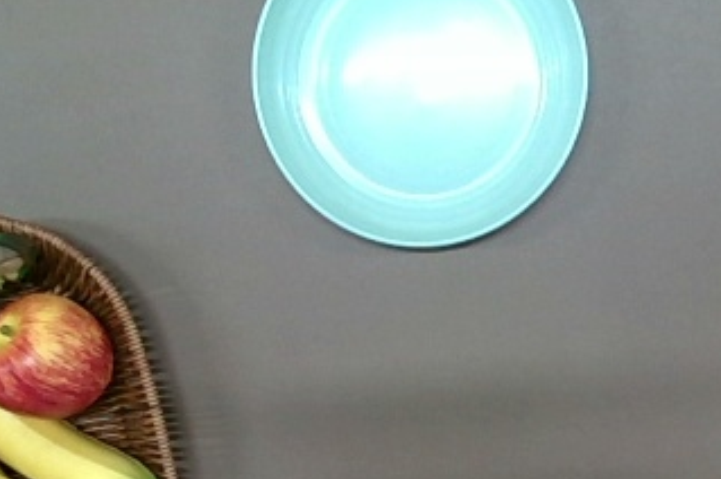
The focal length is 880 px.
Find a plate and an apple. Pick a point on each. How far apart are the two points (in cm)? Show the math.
Plate: at (419, 59), depth: about 52.7 cm
Apple: at (41, 358), depth: about 51.1 cm
Offset in the image plane: about 28.5 cm
Depth offset = 52.7 - 51.1 = 1.6 cm
Straight-line distance = sqrt(offset in the image plane^2 + depth offset^2) = sqrt(28.5^2 + 1.6^2) = 28.5 cm
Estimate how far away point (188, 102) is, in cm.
54.0
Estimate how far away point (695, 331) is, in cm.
55.8
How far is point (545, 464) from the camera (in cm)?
57.6
